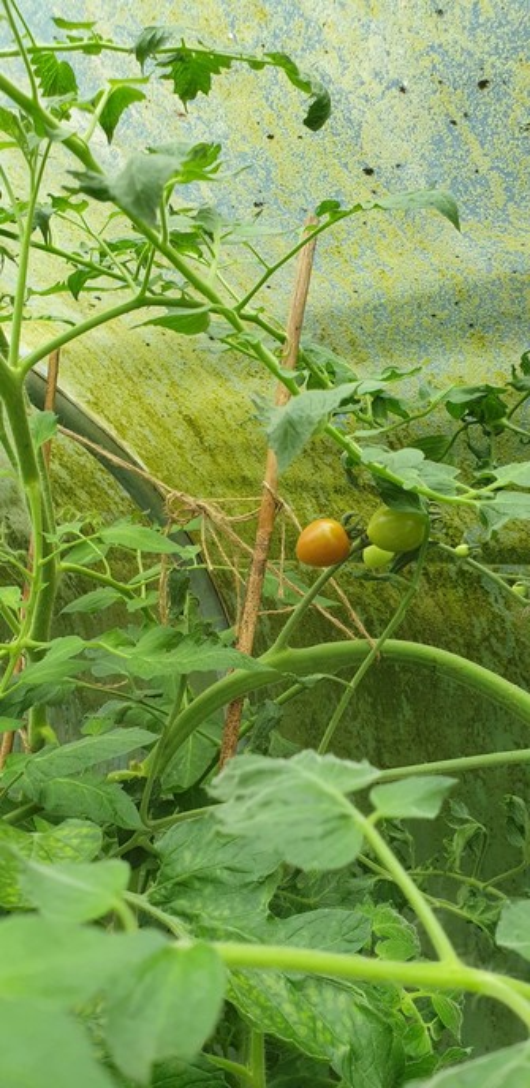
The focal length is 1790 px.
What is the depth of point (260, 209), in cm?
177.6
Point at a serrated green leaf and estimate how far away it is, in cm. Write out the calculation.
Pixel: (165, 655)
Edges: (92, 655), (261, 664)
Apparent span = sqrt((261 - 92)**2 + (664 - 655)**2) = 169 px
Physical span ~ 13.2 cm
Distance from the camera = focal length * physical span / apparent span = 1790 * 13.2 / 169 = 139.8 cm
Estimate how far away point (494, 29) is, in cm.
151.0
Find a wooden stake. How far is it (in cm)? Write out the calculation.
Pixel: (268, 492)
Edges: (220, 763), (310, 217)
Apparent span = sqrt((310 - 220)**2 + (763 - 217)**2) = 553 px
Physical span ~ 46.3 cm
Distance from the camera = focal length * physical span / apparent span = 1790 * 46.3 / 553 = 149.9 cm
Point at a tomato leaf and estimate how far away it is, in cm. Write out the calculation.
Pixel: (295, 805)
Edges: (209, 786), (356, 821)
Apparent span = sqrt((356 - 209)**2 + (821 - 786)**2) = 151 px
Physical span ~ 7.0 cm
Distance from the camera = focal length * physical span / apparent span = 1790 * 7.0 / 151 = 83.0 cm
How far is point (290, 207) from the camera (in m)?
1.755
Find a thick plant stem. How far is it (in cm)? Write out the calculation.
Pixel: (374, 653)
Edges: (320, 751), (427, 541)
Apparent span = sqrt((427 - 320)**2 + (751 - 541)**2) = 236 px
Physical span ~ 20.0 cm
Distance from the camera = focal length * physical span / apparent span = 1790 * 20.0 / 236 = 151.7 cm
